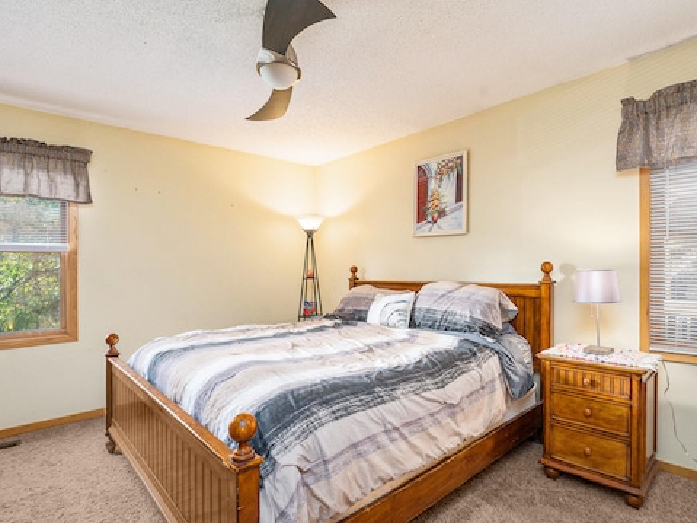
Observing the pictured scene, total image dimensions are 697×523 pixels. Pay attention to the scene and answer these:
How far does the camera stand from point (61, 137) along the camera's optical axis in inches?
133

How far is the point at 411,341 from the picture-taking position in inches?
97.9

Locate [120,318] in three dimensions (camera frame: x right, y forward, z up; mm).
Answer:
(-1981, 3607, -498)

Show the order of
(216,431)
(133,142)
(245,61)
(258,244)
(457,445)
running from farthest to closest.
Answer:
(258,244)
(133,142)
(245,61)
(457,445)
(216,431)

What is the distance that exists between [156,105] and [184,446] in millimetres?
2651

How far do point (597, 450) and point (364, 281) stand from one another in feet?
8.57

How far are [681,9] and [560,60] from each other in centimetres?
62

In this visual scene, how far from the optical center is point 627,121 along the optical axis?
230cm

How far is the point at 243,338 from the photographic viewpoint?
259 centimetres

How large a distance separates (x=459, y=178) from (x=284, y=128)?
166 centimetres

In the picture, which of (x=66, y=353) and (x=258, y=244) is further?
(x=258, y=244)

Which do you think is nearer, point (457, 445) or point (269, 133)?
point (457, 445)

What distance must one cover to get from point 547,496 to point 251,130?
3.59 meters

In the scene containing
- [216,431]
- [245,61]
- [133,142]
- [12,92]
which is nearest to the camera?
[216,431]

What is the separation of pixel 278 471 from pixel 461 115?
9.89 feet

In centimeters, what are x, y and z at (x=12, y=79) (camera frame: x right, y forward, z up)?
(-226, 285, 123)

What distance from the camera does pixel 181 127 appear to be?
145 inches

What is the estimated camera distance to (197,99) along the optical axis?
3.09m

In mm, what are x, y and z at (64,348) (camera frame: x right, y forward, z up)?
(-2280, 3373, -709)

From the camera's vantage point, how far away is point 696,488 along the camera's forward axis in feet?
6.59

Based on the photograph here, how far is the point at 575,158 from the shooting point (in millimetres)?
2598

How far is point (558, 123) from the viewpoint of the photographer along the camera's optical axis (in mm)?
2693

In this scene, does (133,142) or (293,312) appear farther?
(293,312)
